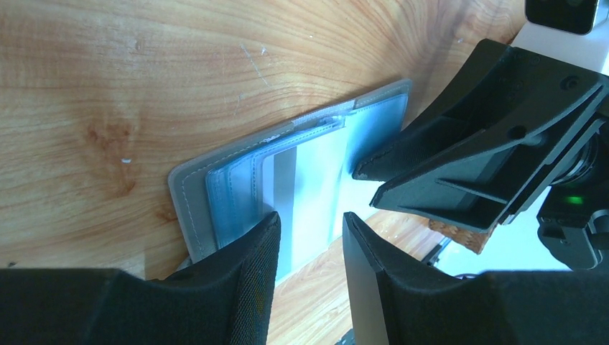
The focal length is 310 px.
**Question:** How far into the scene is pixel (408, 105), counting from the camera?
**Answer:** 230 millimetres.

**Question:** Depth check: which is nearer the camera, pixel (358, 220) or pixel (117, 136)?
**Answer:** Going with pixel (117, 136).

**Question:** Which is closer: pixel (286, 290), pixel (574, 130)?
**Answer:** Pixel (574, 130) sits closer.

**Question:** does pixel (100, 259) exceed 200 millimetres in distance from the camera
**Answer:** No.

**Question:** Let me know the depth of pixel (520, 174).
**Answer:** Looks like 173 millimetres.

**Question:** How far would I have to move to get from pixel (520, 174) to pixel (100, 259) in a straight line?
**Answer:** 202 millimetres

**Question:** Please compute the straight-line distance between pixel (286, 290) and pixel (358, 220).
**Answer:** Approximately 112 millimetres.

